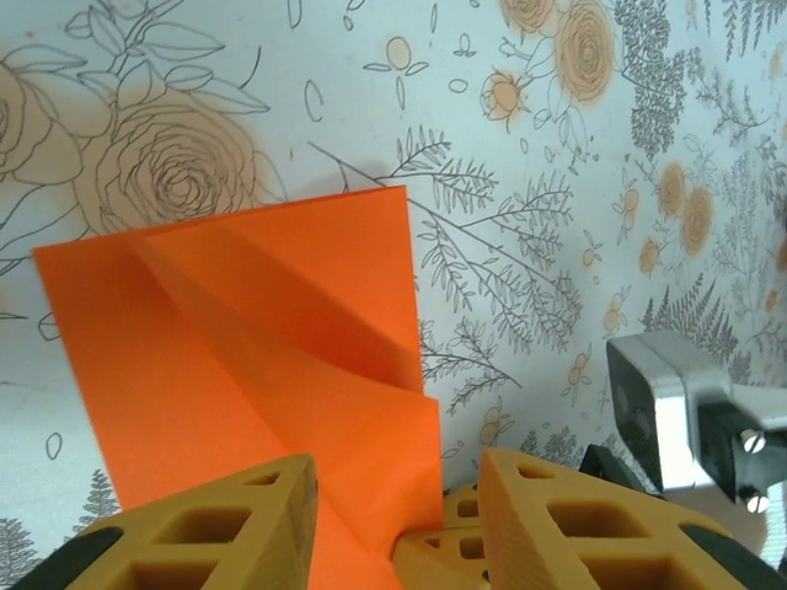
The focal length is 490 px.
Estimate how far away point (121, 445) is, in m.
0.120
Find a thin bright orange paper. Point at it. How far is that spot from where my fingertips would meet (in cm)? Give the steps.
Where the fingertips would meet: at (398, 475), depth ≈ 9.3 cm
Thin bright orange paper: at (239, 341), depth ≈ 12.5 cm
Ahead = object depth - fingertip depth = 12.5 - 9.3 = 3.2 cm
Right of the fingertips ≈ -4.0 cm
Down from the fingertips ≈ -2.3 cm
Straight-line distance = √(ahead² + right² + down²) = √(3.2² + (-4.0)² + (-2.3)²) = 5.6 cm
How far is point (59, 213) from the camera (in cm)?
10.5
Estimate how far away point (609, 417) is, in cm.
26.7
